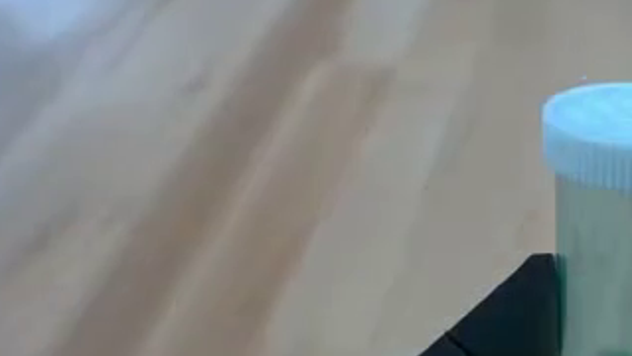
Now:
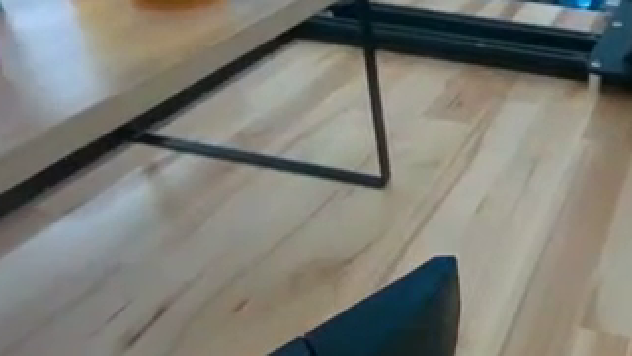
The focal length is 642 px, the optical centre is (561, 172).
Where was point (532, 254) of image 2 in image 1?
[287, 1]
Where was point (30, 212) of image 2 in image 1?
out of view
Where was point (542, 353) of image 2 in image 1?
[273, 93]
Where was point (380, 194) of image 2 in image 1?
out of view
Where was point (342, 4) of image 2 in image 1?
out of view
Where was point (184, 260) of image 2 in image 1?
out of view
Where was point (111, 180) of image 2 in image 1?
out of view
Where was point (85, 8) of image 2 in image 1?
out of view
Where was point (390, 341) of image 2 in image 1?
on the gripper
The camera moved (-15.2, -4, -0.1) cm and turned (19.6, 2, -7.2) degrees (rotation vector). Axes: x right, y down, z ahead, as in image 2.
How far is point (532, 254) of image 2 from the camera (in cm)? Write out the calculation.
In image 1: (287, 1)
Lens distortion: small
Without the rotation = (287, 1) rotated by (-19.6, -2, 7.2) degrees = (281, 190)
Parallax in x = 281 - 532 = -251 px
Pixels from centre = 281 - 561 = -280 px
Depth = (focal length * move right - pixels from centre * move ahead) / parallax = (642 * (-15.2) - (-280) * (-0.1)) / (-251) = (-9758.4 - 28) / (-251) = -9786.4 / (-251) = 39.0 cm
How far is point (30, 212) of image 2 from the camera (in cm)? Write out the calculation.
In image 1: out of view, so can't triangulate
Depth ~ 39.6 cm
